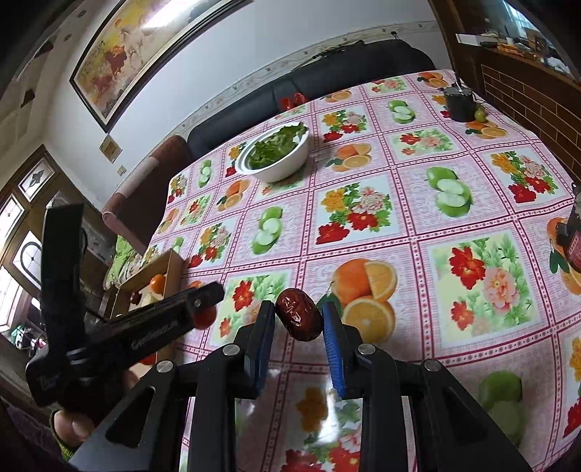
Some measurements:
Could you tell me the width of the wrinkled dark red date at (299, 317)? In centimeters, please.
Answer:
2.1 centimeters.
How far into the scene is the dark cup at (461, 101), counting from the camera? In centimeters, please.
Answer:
23.4 centimeters.
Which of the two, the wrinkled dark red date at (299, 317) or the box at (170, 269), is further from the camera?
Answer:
The box.
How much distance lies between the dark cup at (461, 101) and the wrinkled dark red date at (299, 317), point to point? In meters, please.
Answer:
0.413 meters.
